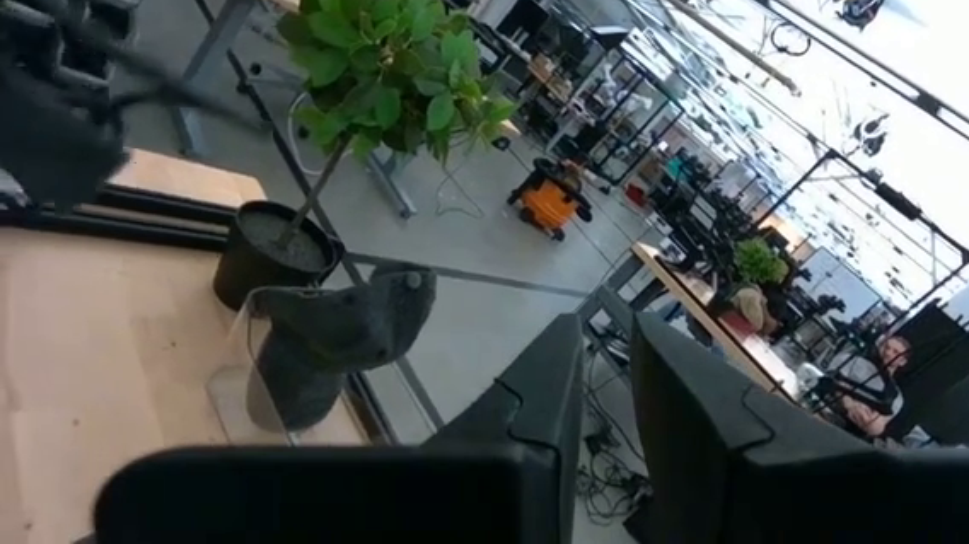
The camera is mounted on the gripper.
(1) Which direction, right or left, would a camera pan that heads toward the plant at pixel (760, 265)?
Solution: right
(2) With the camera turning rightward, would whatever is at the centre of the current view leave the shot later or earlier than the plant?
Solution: earlier
